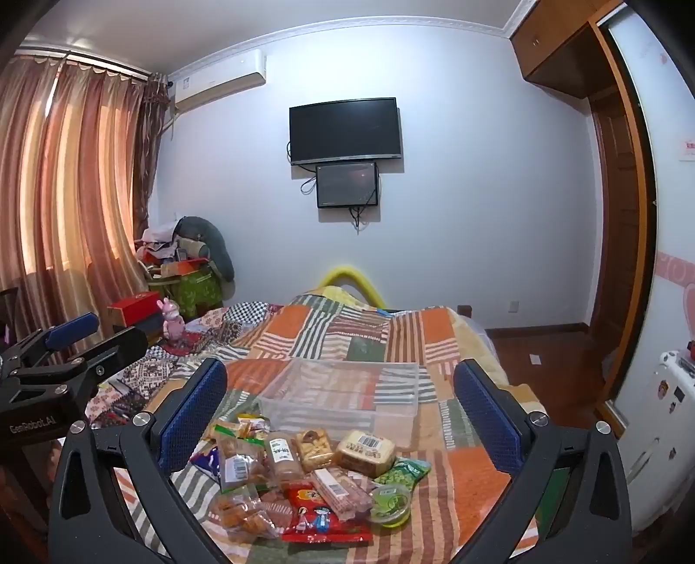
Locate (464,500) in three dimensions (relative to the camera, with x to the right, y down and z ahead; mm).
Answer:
(154, 261, 224)

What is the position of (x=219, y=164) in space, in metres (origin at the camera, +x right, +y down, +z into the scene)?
(-0.939, -0.963, 1.781)

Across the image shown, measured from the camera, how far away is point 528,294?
1.68 meters

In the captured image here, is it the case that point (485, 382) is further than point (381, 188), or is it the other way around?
point (381, 188)

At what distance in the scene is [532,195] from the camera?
58.23 inches

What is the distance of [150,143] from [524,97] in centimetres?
306.0

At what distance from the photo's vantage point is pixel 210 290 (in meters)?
1.83

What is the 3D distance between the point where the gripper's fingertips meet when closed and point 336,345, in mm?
693

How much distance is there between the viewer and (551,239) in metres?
1.53

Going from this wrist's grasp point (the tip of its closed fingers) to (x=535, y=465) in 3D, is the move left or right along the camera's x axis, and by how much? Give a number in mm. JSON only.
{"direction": "right", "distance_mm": 50}

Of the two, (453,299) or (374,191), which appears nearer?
(374,191)

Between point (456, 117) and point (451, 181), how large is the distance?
48.6 cm

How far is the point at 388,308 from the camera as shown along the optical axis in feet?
6.15

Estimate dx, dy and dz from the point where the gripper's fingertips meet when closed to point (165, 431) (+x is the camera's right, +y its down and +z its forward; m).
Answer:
(-0.057, 0.009, -0.066)

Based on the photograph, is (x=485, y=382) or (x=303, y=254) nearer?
(x=485, y=382)

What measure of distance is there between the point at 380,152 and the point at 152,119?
6.578 ft

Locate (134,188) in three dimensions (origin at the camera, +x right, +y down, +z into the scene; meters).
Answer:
(-1.715, -0.831, 1.640)

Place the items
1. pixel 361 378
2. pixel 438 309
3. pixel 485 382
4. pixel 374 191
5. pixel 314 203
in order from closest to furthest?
1. pixel 485 382
2. pixel 361 378
3. pixel 438 309
4. pixel 374 191
5. pixel 314 203

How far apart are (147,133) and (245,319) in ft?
6.30

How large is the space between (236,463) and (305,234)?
66.12 inches

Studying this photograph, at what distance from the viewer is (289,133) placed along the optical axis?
5.205 feet

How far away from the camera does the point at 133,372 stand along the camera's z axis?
742mm

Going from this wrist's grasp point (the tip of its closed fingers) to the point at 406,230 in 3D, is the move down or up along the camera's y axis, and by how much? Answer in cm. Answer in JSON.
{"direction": "up", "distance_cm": 41.8}

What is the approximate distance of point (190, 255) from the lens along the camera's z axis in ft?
5.74

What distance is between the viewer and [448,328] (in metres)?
0.81

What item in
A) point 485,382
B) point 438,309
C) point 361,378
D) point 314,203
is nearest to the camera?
point 485,382

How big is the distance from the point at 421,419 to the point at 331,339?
0.45 meters
